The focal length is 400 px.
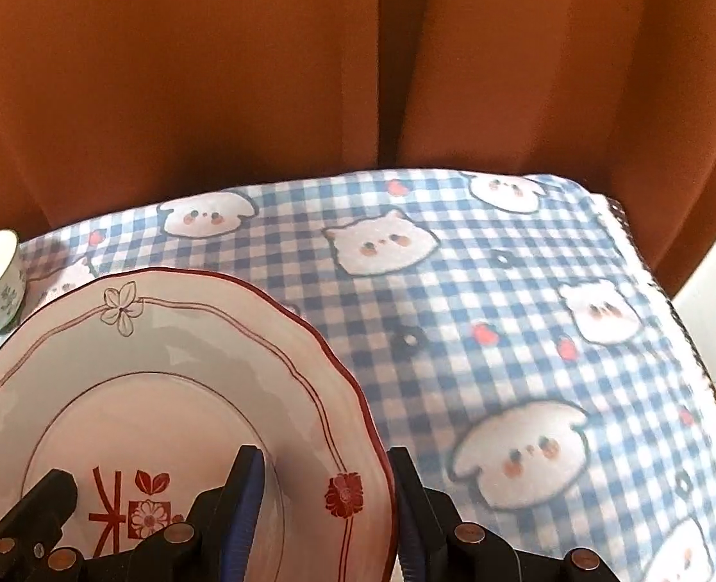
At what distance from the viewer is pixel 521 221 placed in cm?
41.9

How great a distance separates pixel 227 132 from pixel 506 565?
40.8 centimetres

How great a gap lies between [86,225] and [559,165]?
1.964 ft

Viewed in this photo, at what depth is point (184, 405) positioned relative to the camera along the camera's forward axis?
0.424 feet

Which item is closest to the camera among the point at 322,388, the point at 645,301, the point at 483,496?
the point at 322,388

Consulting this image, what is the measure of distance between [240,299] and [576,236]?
42.1 cm

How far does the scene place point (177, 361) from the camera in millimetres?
133

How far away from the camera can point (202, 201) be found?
0.40m

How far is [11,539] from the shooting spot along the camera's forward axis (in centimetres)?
6.4

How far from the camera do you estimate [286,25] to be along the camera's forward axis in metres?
0.29

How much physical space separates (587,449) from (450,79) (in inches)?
14.52

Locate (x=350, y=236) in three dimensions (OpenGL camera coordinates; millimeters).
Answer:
(-7, 53, -379)

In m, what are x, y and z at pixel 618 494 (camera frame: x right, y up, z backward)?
(0.206, -0.142, -0.223)

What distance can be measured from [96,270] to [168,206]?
104mm

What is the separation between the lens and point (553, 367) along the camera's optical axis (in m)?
0.29

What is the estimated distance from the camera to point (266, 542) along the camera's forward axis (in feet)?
0.34

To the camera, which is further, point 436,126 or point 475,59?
point 436,126

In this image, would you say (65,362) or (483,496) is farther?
(483,496)

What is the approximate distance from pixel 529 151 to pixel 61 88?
1.735ft

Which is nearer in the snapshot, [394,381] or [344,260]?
[394,381]

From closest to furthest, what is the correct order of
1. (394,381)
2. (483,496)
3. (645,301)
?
(483,496) < (394,381) < (645,301)

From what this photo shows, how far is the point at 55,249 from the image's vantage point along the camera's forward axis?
36.1cm

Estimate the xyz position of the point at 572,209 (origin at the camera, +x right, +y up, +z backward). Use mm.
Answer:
(272, 112, -442)
